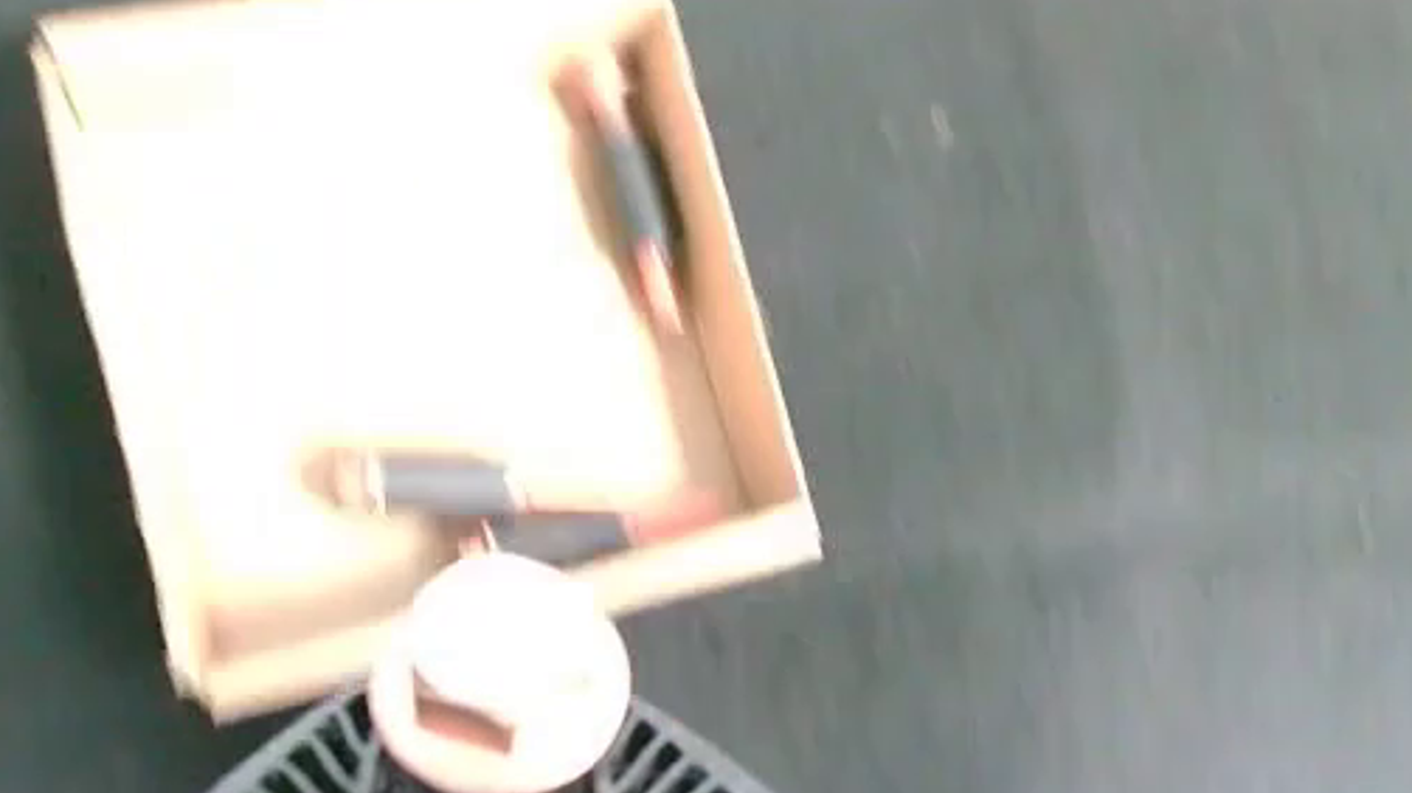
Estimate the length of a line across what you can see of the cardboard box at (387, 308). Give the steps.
Actual size ≈ 16.7 cm
Edge pixels: (106, 375), (733, 227)
Apparent size = √((733 − 106)² + (375 − 227)²) = 644 px
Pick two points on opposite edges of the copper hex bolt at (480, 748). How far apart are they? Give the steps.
Actual size ≈ 1.8 cm
Edge pixels: (373, 713), (576, 780)
Apparent size = √((576 − 373)² + (780 − 713)²) = 214 px
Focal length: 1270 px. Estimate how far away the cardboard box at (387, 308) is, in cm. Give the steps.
Depth = focal length × actual size / apparent size = 1270 × 16.7 / 644 = 32.9 cm
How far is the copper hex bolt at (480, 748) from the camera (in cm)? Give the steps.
Depth = focal length × actual size / apparent size = 1270 × 1.8 / 214 = 10.7 cm
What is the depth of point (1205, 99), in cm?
42.5
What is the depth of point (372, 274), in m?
0.35
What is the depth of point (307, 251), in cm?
34.8
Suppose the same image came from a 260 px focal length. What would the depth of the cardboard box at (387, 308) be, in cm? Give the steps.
Depth = focal length × actual size / apparent size = 260 × 16.7 / 644 = 6.7 cm
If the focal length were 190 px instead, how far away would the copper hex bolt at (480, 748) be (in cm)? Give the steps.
Depth = focal length × actual size / apparent size = 190 × 1.8 / 214 = 1.6 cm
